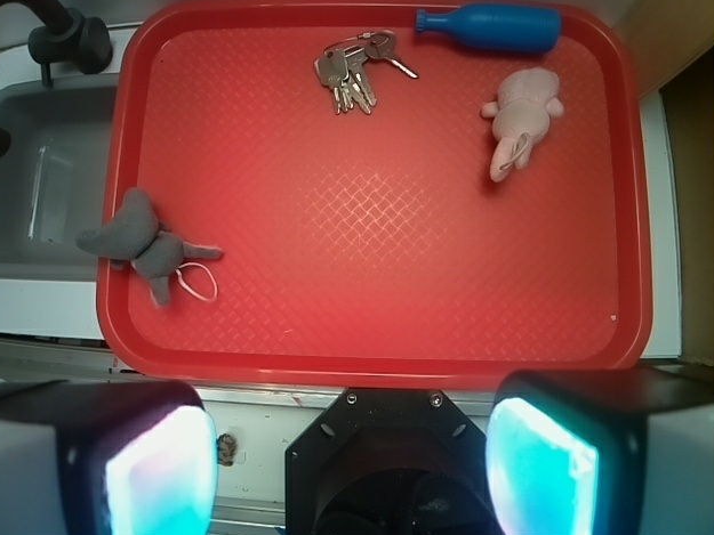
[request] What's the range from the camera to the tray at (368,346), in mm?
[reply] Looks like 279 mm.
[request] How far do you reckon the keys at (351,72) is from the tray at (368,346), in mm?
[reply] Straight line: 214 mm.
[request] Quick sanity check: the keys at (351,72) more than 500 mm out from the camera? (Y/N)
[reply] N.
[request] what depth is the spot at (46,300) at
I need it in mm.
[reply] Its depth is about 283 mm.
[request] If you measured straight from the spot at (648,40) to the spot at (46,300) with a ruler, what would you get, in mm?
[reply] It comes to 519 mm.
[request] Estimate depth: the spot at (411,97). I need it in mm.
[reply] Maybe 298 mm.
